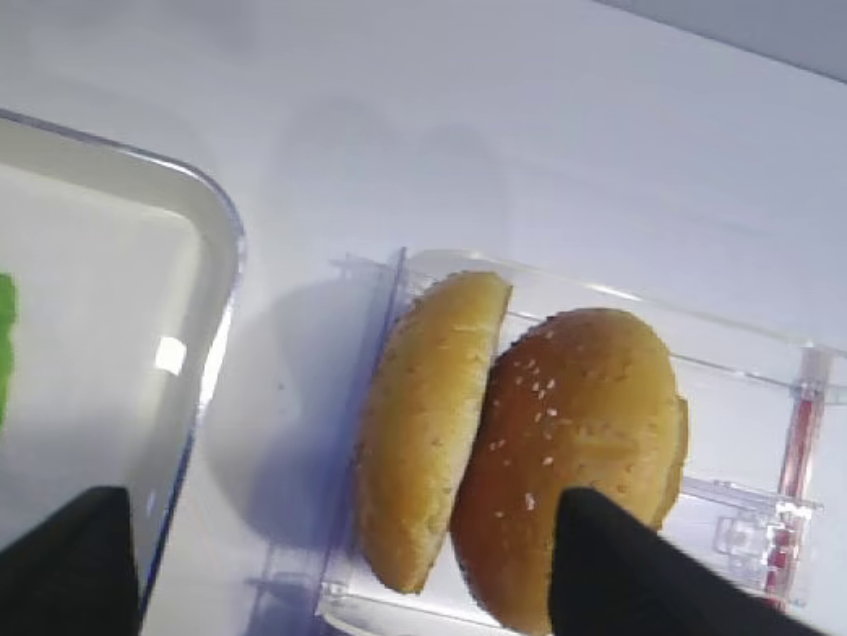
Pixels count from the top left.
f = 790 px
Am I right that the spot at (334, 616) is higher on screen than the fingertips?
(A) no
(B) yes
(A)
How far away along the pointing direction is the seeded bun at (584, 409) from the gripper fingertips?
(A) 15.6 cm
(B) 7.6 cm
(B)
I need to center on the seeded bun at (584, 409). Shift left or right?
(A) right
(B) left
(A)
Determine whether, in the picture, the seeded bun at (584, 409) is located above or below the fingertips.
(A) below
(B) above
(B)
